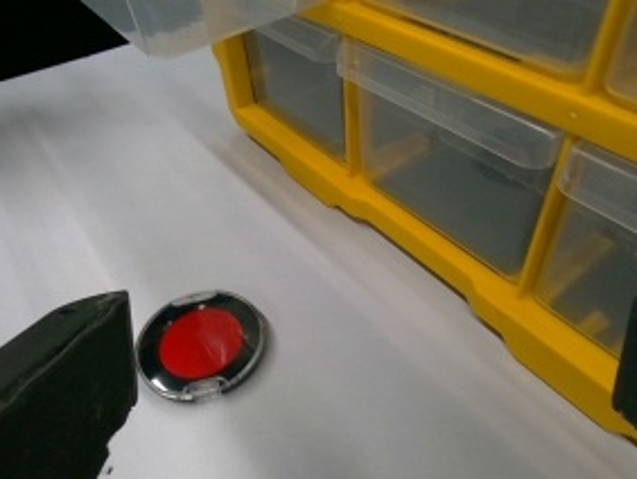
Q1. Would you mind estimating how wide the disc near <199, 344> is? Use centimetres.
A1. about 6cm

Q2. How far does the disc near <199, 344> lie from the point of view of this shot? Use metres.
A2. about 0.24m

